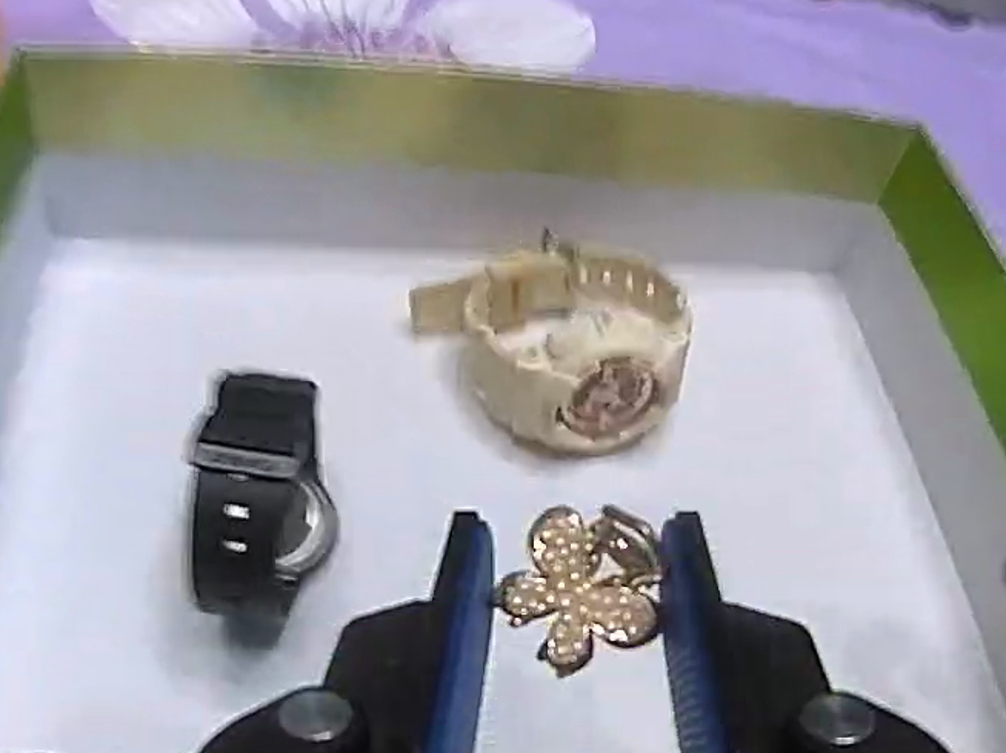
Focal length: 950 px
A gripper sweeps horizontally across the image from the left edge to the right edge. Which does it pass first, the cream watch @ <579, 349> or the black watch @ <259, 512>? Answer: The black watch.
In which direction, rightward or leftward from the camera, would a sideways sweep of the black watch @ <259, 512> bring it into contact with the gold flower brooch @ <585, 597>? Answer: Rightward.
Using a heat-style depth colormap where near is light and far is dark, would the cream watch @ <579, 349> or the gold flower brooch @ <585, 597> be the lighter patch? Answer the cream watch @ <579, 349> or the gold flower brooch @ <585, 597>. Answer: The gold flower brooch.
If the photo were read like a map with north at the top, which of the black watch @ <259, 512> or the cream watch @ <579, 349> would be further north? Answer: The cream watch.
